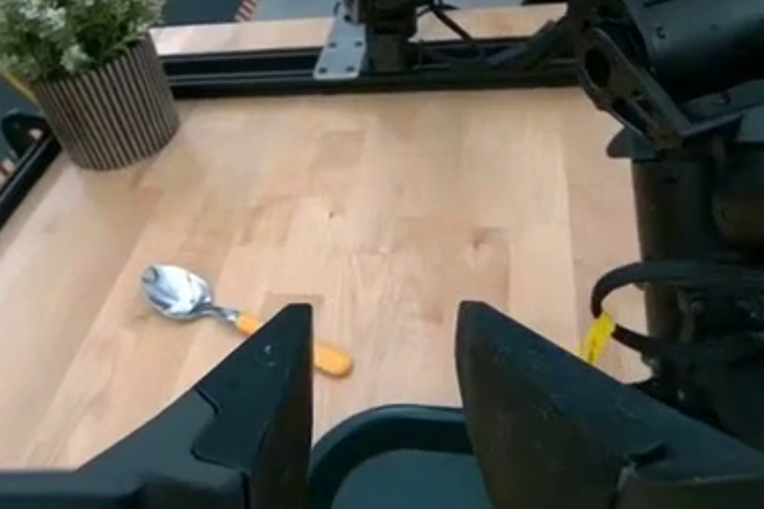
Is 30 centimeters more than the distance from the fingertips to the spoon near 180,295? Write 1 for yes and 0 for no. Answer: 0
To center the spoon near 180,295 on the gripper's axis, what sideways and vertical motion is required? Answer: 12.5 centimeters to the left / 17.1 centimeters down
